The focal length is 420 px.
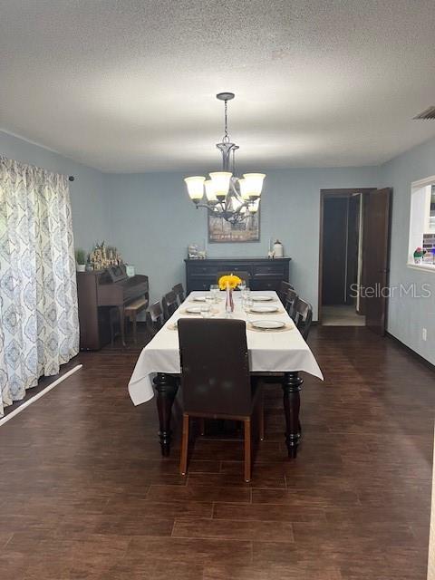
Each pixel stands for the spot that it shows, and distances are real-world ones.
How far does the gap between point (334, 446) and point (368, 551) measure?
38.1 inches

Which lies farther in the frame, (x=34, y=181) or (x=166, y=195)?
(x=166, y=195)

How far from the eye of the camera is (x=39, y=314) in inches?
169

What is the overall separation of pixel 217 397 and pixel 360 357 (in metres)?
2.96

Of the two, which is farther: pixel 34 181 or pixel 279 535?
pixel 34 181

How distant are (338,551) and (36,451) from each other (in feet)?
6.63

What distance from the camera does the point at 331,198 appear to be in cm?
812

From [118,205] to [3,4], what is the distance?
5082mm

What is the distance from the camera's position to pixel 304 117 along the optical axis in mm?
3479

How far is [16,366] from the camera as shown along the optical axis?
12.6ft

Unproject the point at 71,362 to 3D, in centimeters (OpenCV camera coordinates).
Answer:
(-170, 85, 494)

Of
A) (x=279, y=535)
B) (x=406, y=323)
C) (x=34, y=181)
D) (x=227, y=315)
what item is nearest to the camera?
(x=279, y=535)

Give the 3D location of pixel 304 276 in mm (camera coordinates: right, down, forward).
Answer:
(1354, -206, 6648)

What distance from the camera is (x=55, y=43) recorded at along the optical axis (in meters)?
2.08

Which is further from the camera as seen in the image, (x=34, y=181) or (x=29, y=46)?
(x=34, y=181)

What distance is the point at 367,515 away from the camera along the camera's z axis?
2189mm

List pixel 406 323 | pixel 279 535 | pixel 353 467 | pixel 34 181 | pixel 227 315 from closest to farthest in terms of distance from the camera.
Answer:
pixel 279 535
pixel 353 467
pixel 227 315
pixel 34 181
pixel 406 323

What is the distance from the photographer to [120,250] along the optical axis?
683 centimetres

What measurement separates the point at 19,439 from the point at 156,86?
8.60ft

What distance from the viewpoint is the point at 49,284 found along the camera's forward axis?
454cm

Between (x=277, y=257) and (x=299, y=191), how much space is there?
108cm

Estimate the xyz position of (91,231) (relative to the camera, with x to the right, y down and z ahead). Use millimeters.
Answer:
(-1780, -829, 6027)

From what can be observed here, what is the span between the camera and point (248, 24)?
1918mm
